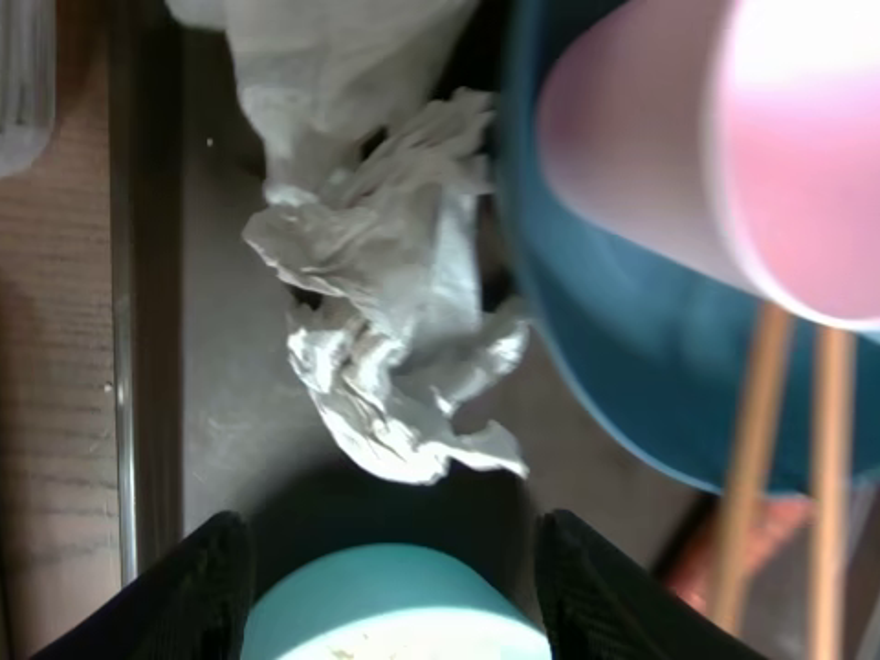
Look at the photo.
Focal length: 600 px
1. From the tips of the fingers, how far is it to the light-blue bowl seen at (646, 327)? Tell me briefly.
The distance separating the light-blue bowl seen at (646, 327) from the fingertips is 13.6 cm.
